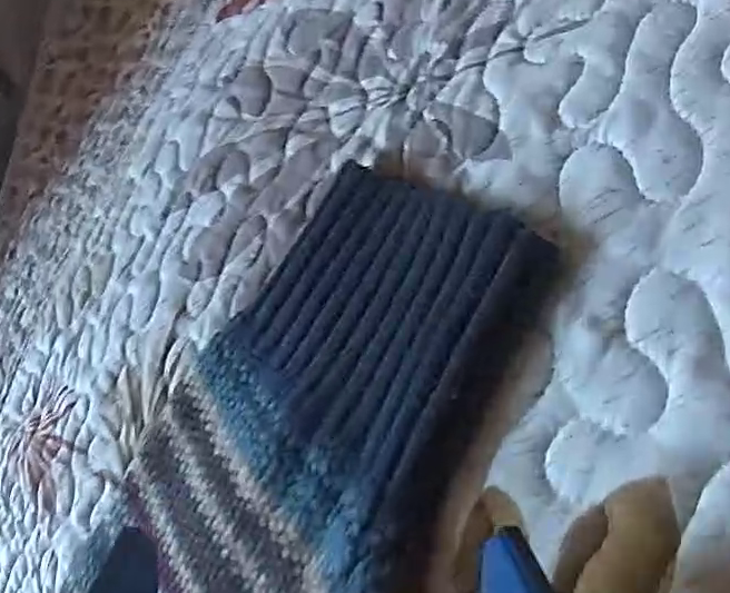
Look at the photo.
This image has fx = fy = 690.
Input: Who is nearer to the camera, the spot at pixel (384, 567) or the spot at pixel (201, 120)?
Output: the spot at pixel (384, 567)
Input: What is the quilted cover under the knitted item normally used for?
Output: covering a bed
Input: Out of the spot at pixel (370, 35) and the spot at pixel (80, 391), which is closer in?
Output: the spot at pixel (370, 35)
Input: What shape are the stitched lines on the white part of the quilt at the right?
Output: wavy and curving
Input: Estimate depth: the spot at pixel (61, 572). (Unit: mm) Roughly is fine.
Output: around 273 mm
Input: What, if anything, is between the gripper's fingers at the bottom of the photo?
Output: the striped part of a knitted item
Input: What distance separates the ribbed blue cuff at (406, 314) from the camera? (Unit: mm) Roughly is fine.
Output: around 189 mm
